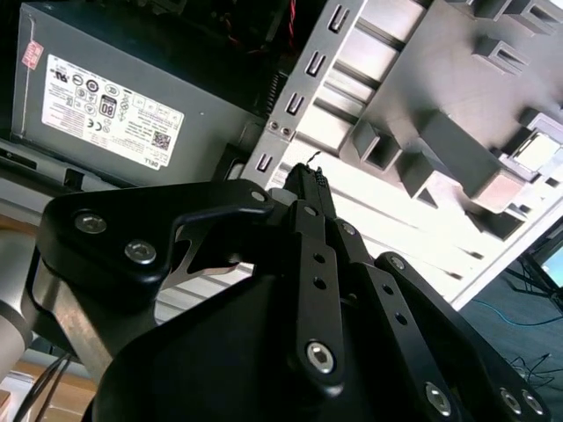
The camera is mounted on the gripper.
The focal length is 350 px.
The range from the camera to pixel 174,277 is 9.7 centimetres.
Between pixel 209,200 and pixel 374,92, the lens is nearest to pixel 209,200.
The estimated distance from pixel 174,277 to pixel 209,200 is 2.4 centimetres.
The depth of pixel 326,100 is 35.0 centimetres.
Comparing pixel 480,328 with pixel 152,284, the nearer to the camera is pixel 152,284.
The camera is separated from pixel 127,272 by 6.9 centimetres.
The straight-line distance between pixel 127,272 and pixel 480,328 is 208.4 centimetres.
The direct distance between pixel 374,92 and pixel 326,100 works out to 4.7 centimetres.
